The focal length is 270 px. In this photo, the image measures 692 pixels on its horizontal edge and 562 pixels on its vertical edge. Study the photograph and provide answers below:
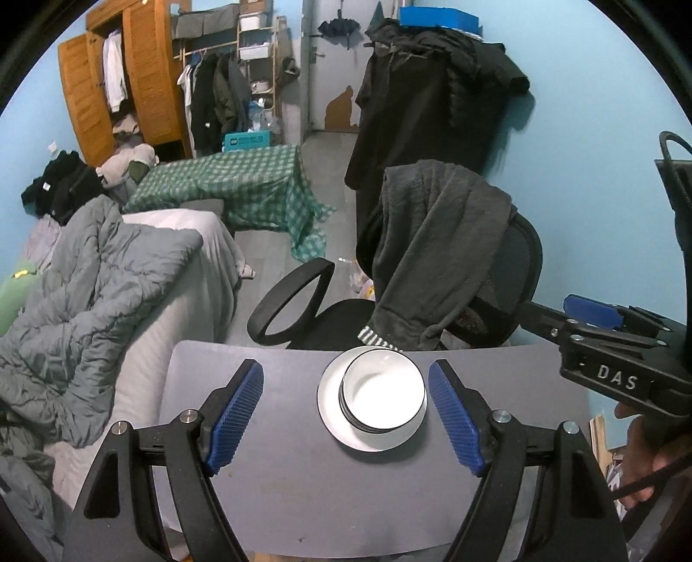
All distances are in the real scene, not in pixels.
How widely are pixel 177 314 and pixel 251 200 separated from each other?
86.0 centimetres

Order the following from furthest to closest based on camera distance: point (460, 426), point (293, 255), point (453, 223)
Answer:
point (293, 255)
point (453, 223)
point (460, 426)

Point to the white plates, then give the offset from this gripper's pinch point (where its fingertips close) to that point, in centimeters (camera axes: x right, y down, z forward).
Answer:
(333, 415), offset (-1.7, 14.6, 22.9)

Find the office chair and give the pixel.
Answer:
(497, 276)

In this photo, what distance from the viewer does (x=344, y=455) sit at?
36.7 cm

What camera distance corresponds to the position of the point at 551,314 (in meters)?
0.120

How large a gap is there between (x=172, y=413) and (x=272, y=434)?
189 millimetres

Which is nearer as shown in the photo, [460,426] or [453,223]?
[460,426]

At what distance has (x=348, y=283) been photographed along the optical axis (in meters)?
1.388

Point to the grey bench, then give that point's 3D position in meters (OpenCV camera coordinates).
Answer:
(302, 496), at (-0.066, 0.321, 0.320)

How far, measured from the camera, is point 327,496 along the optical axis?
32.4cm

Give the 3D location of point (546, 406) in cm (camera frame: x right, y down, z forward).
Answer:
(43.8, 25.0, 41.2)

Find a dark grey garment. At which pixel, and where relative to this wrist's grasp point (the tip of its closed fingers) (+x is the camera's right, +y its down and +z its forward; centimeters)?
(437, 250), offset (20.7, -12.5, 43.4)

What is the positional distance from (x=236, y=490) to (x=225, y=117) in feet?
6.591

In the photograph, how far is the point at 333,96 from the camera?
214.0cm

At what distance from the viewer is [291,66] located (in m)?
1.400

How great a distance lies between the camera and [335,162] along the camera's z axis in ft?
6.931

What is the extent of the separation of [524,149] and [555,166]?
0.166 metres

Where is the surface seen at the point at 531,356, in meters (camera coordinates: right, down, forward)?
(0.423, 0.147, 0.481)

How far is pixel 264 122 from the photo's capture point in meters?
1.556

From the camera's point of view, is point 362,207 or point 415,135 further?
point 362,207
